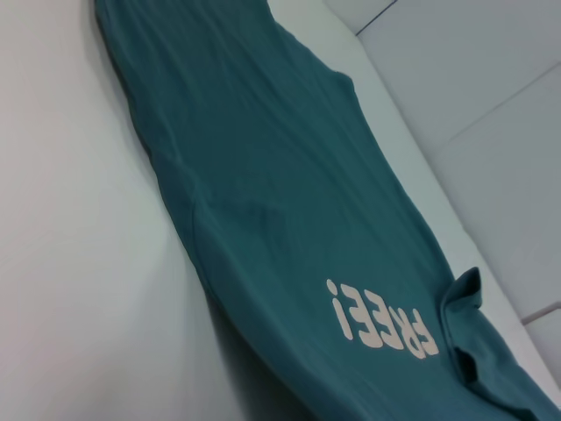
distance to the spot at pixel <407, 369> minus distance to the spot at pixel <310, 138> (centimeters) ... -15
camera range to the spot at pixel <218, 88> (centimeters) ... 46
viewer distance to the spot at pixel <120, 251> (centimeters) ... 26
